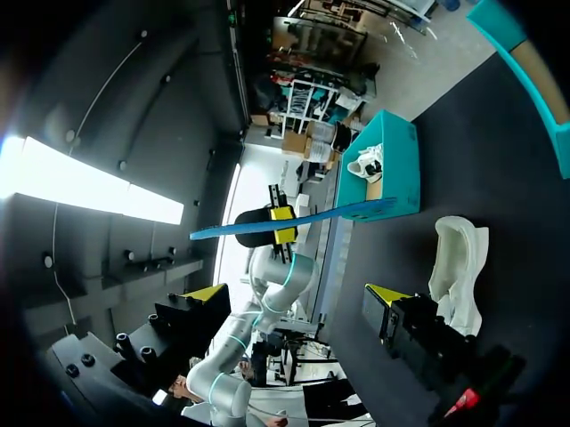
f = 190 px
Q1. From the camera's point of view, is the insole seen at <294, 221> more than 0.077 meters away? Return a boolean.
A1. True

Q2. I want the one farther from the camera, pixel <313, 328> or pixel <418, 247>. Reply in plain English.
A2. Pixel <313, 328>, it's more distant.

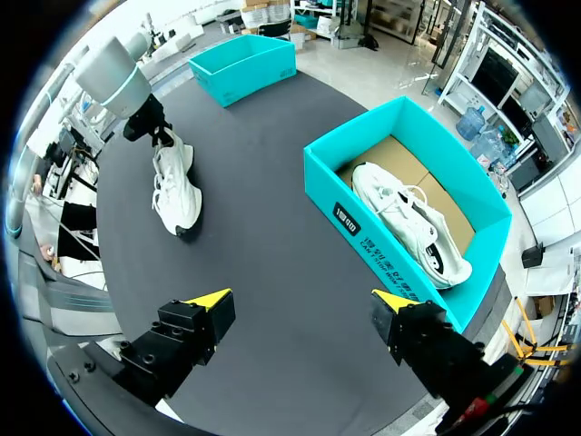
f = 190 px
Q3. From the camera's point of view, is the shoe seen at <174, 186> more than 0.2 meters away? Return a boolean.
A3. True

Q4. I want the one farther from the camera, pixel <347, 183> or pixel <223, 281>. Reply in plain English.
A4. Pixel <347, 183>, it's more distant.

